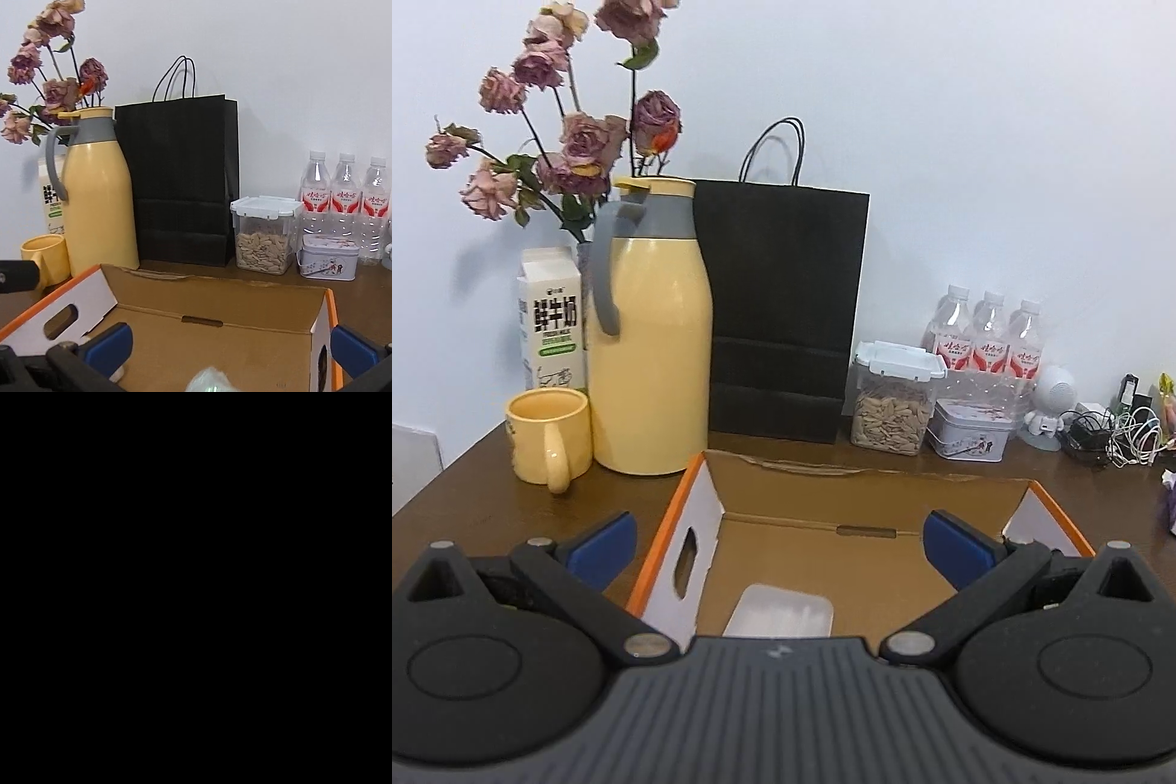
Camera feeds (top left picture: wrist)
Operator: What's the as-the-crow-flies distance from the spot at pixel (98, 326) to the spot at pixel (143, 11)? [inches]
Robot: 28.2
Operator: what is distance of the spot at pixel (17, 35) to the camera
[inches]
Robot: 32.7
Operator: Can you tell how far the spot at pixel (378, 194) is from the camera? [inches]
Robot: 20.8
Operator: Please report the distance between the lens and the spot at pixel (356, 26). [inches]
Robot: 20.6
